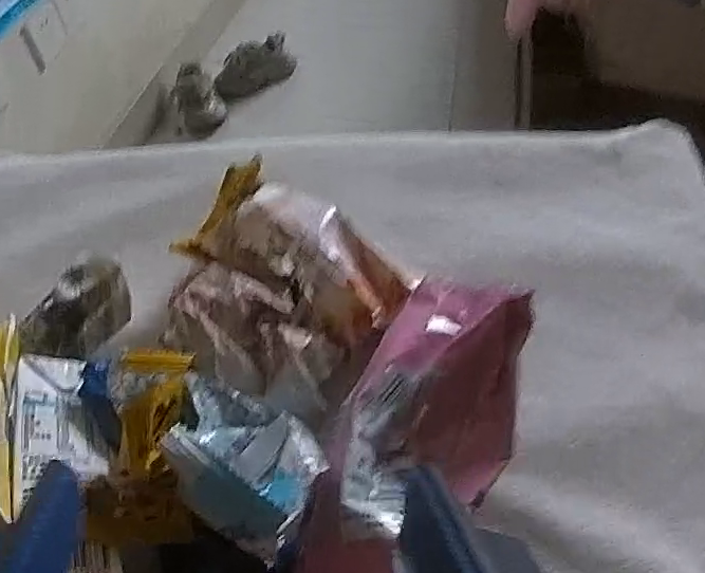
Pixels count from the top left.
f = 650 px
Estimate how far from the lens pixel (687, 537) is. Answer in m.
0.228 m
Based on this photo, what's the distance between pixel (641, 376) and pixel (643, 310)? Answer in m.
0.039 m
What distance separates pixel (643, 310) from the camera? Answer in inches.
12.0 in
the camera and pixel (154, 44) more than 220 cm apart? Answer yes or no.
No
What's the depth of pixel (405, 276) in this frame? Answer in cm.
30.3 cm
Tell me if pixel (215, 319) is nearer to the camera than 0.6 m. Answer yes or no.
Yes
